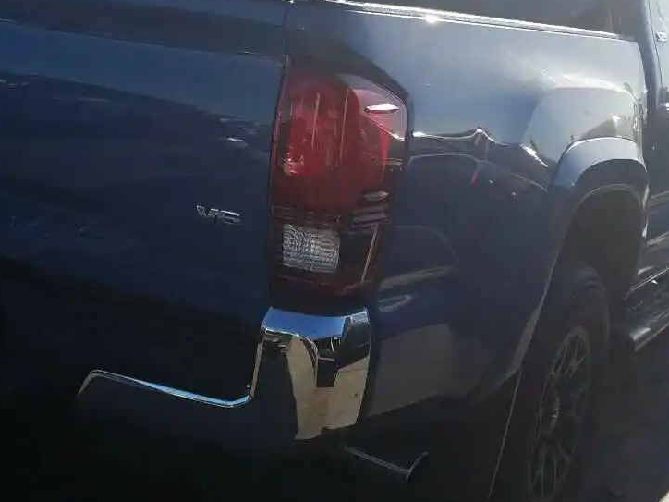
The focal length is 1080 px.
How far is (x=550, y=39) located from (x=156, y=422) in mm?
1423

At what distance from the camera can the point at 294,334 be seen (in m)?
2.03

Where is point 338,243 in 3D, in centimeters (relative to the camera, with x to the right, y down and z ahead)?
(1, -2, 206)

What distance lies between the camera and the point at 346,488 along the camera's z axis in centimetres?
370

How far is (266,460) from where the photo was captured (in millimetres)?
2213

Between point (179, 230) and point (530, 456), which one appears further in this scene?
point (530, 456)

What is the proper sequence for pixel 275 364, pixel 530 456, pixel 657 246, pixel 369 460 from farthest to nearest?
pixel 657 246, pixel 530 456, pixel 369 460, pixel 275 364

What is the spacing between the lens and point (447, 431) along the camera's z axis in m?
2.69

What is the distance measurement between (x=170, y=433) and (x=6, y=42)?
0.91 metres

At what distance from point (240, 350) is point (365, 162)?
17.7 inches

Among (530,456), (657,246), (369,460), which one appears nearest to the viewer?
(369,460)

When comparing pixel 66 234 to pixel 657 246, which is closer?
pixel 66 234

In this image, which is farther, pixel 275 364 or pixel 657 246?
pixel 657 246

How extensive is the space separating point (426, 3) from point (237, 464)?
5.89 feet

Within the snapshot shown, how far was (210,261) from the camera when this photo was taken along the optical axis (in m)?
2.16

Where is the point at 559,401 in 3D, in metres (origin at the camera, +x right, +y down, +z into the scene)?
(0.65, 0.43, 3.25)

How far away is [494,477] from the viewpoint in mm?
2863

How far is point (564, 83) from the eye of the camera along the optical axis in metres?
2.79

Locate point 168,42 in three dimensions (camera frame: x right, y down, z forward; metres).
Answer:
(-0.34, -0.42, 2.14)

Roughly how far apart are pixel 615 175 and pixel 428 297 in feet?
3.37

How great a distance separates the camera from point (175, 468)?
365 centimetres

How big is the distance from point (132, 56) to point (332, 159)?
0.49 meters

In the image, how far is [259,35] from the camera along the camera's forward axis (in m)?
2.06
